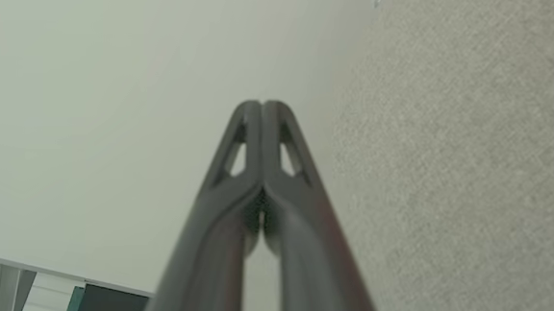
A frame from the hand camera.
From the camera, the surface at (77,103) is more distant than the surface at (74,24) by 11.8 cm.
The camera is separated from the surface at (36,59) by 77.8 cm.
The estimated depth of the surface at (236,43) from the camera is 75.9 cm.
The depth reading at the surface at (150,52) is 76.9 cm.
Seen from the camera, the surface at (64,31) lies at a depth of 74.0 cm.
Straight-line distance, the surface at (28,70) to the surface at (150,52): 22.5 cm.
